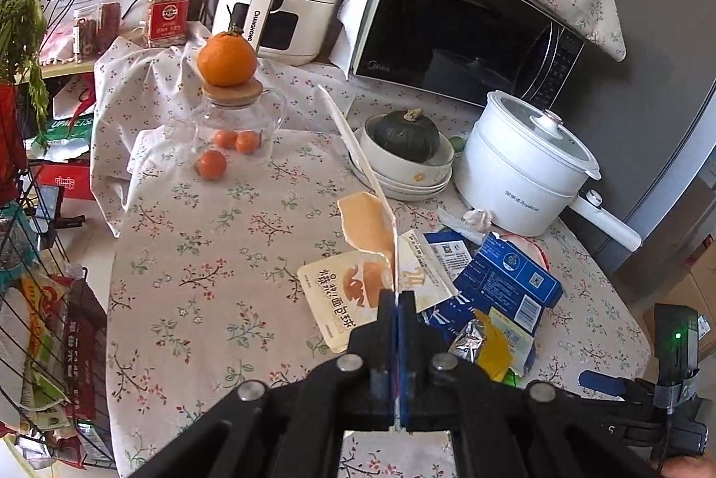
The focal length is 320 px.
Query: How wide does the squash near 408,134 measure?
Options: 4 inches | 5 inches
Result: 4 inches
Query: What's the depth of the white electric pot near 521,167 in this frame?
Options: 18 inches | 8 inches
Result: 18 inches
